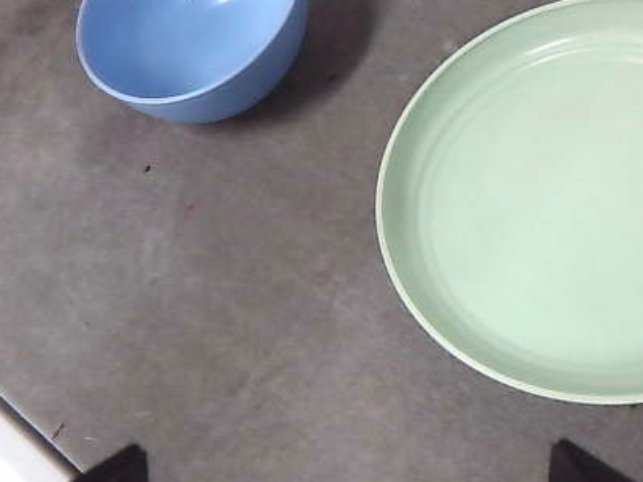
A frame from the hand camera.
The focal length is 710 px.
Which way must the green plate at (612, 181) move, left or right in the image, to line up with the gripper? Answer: Left
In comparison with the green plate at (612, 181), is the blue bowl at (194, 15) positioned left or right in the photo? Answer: Left
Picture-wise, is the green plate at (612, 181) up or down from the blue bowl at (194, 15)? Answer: Down
